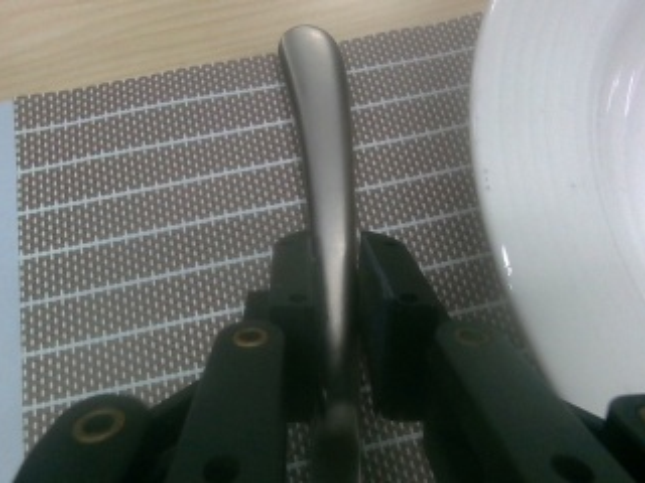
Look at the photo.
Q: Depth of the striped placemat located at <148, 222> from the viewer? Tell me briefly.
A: Measured from the camera, the striped placemat located at <148, 222> is 4.4 inches away.
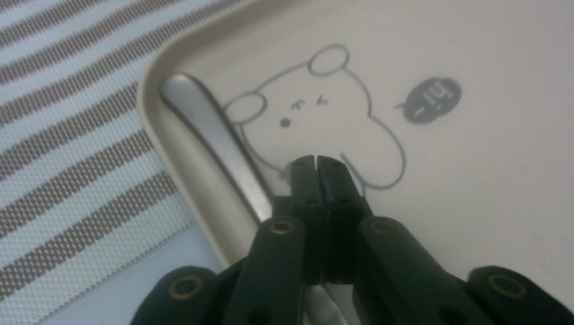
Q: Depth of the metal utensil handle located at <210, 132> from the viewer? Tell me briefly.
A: Measured from the camera, the metal utensil handle located at <210, 132> is 4.9 inches away.
